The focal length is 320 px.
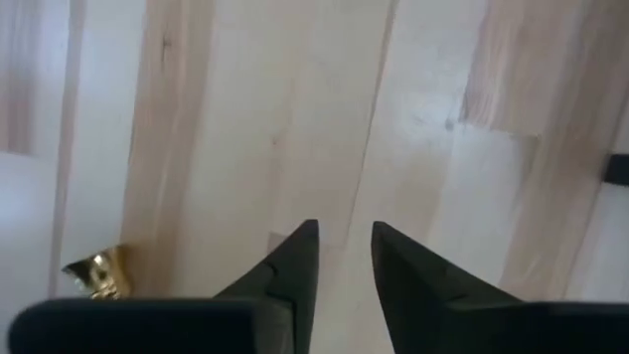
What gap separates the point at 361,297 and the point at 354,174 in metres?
0.063

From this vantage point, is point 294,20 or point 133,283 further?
point 133,283

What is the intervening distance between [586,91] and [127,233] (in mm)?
231

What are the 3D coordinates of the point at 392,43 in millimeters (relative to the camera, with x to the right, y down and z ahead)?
(36, -61, 147)

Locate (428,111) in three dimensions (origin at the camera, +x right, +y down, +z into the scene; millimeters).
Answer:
(54, -31, 151)

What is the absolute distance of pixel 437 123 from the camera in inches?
5.97

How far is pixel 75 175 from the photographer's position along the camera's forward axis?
15.9 centimetres

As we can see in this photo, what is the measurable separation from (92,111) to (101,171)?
0.095ft

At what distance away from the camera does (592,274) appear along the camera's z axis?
0.159m

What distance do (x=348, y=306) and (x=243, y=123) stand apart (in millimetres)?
104

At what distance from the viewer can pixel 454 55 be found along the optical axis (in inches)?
5.83

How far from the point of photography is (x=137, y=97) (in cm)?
15.3

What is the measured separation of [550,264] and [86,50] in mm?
247

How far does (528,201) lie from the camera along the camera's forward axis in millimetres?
155

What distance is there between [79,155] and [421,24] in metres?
0.175

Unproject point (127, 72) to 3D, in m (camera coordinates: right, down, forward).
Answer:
(-0.088, -0.049, 0.151)

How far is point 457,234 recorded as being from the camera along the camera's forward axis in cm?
15.7

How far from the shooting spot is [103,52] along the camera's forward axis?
15.1 cm

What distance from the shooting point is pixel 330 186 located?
6.10 inches
